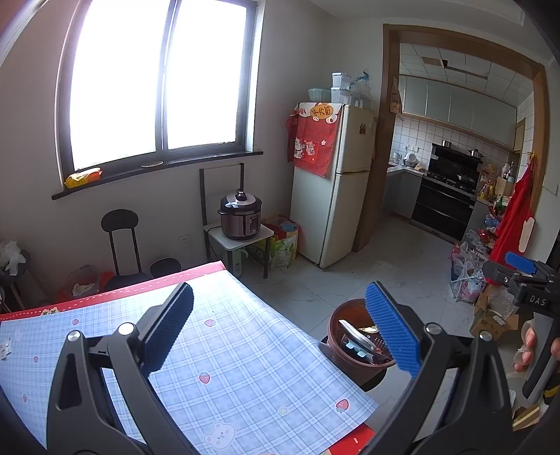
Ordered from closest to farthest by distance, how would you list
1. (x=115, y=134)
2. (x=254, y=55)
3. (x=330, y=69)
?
(x=115, y=134)
(x=254, y=55)
(x=330, y=69)

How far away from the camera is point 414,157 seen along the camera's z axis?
2902mm

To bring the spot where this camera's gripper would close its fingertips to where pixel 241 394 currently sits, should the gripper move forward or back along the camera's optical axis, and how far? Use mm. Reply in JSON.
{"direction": "forward", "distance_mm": 205}

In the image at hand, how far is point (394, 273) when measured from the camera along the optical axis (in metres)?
1.86

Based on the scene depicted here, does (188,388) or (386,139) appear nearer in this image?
(188,388)

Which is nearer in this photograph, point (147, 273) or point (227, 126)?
point (147, 273)

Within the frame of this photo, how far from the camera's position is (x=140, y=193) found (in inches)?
45.22

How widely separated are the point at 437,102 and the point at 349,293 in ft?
9.88

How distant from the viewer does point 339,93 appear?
1.30m

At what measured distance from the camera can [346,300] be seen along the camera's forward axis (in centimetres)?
156.0

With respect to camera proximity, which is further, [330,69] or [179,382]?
[330,69]

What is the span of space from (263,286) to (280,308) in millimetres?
259

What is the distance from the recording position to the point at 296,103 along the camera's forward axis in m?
1.71

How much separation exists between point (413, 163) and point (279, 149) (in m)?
2.42

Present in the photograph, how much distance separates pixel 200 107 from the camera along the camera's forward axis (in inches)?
52.88

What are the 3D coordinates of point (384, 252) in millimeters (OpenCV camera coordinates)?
(1155, 312, 2186)

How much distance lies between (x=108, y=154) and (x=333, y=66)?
6.857 feet

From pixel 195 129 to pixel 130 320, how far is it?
1.38 m

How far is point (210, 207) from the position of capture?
1572mm

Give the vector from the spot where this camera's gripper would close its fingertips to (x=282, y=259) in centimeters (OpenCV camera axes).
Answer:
(2.0, 26.3, 168.7)

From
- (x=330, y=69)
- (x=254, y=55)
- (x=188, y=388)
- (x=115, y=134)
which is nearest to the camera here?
(x=188, y=388)

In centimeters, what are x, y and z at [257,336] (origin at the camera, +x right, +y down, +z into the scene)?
(-5.6, 27.1, 47.4)

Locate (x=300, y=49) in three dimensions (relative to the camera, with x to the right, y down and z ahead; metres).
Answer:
(0.187, -1.601, 1.478)

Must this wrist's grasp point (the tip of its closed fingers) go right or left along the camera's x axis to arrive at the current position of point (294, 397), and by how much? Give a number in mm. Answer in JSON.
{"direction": "right", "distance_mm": 29}

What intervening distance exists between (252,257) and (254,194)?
54.0 cm

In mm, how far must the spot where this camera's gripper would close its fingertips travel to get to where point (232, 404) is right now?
385

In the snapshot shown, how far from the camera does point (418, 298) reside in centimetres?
154.4
